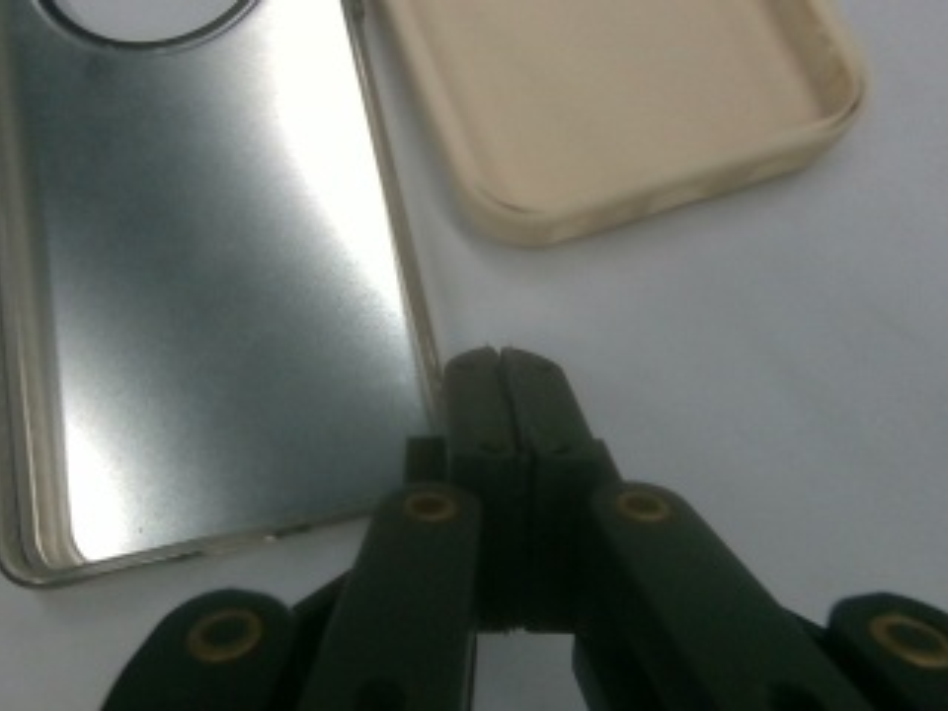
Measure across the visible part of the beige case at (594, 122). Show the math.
Physical span ≈ 7.9 cm
Opposite edges: (428, 122), (848, 122)
Apparent span = 848 - 428 = 420 px
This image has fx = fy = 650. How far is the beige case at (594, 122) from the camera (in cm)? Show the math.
Distance = focal length × physical span / apparent span = 650 × 7.9 / 420 = 12.2 cm
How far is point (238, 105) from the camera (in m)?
0.132
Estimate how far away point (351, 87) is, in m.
0.132
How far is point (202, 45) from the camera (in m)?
0.135
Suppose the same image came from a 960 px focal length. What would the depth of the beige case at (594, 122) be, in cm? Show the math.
Distance = focal length × physical span / apparent span = 960 × 7.9 / 420 = 18.1 cm
